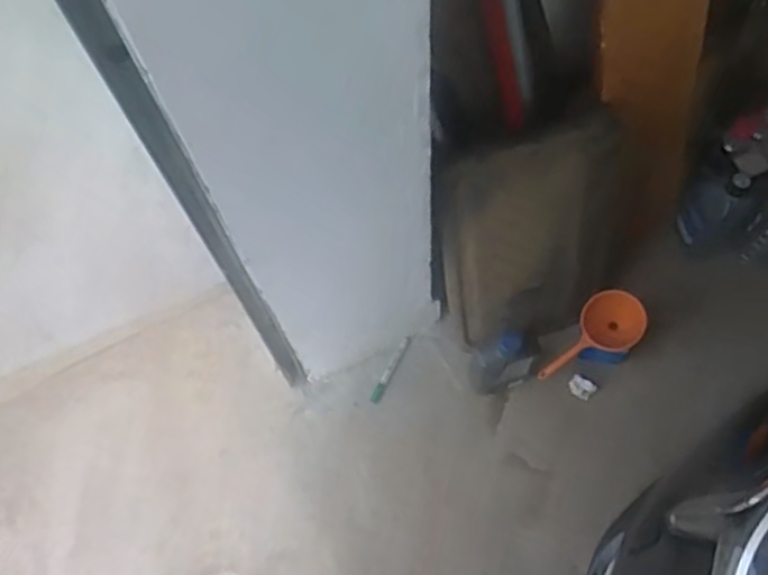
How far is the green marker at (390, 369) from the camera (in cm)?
142.8
